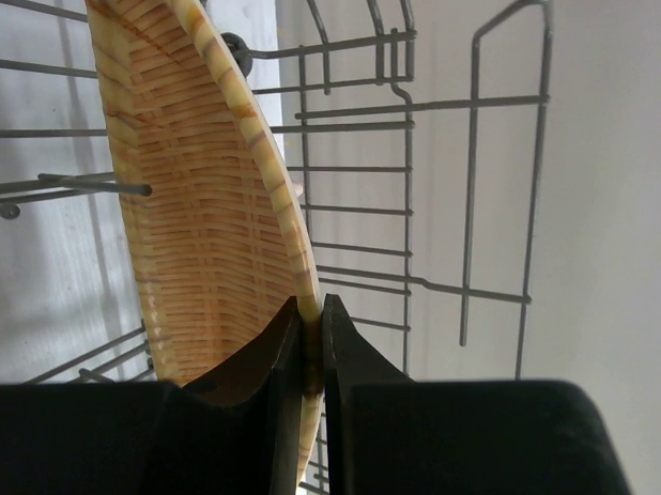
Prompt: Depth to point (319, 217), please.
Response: About 44.7 cm.

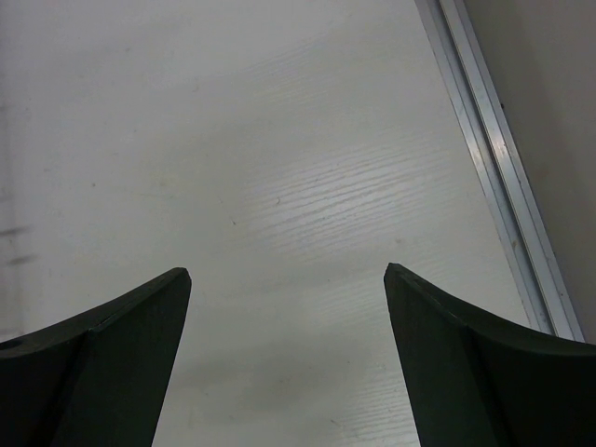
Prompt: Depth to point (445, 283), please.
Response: About 25.2 cm.

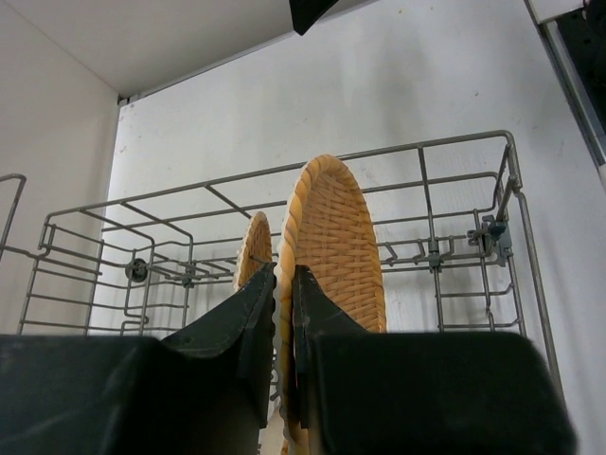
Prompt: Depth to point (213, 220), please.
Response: About 55.2 cm.

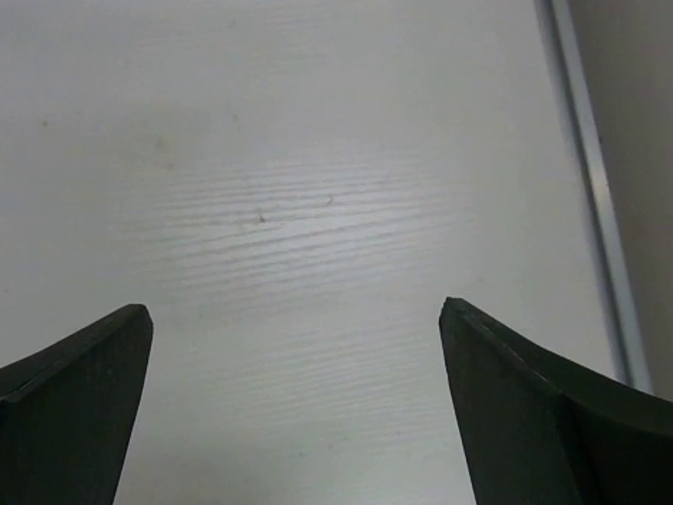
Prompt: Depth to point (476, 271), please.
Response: About 30.3 cm.

